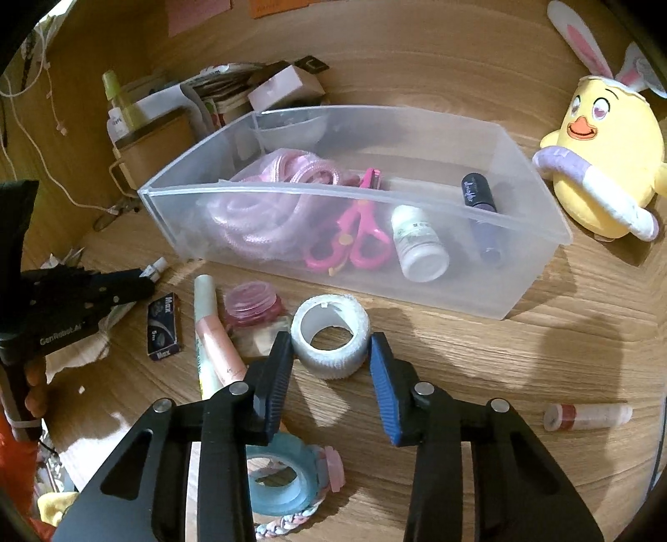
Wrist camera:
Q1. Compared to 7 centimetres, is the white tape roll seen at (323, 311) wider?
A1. No

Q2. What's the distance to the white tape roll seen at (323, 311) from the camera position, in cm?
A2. 12.9 centimetres

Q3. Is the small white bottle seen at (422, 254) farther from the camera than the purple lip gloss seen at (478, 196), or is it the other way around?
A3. The purple lip gloss

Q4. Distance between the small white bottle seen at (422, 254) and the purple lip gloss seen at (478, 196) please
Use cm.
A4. 10.5 centimetres

